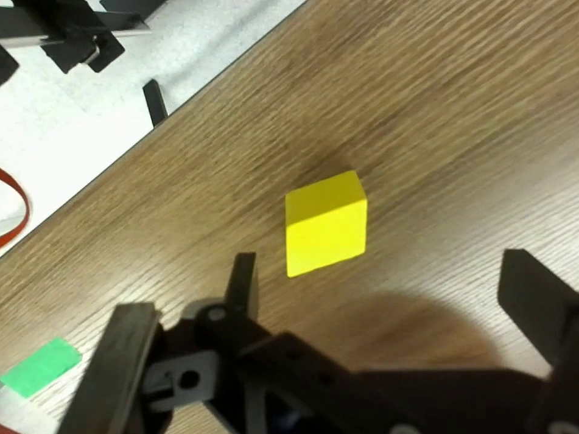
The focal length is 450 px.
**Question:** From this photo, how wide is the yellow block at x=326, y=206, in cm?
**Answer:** Best guess: 4.0cm.

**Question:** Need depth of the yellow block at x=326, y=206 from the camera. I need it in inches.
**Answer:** The depth is 8.5in.

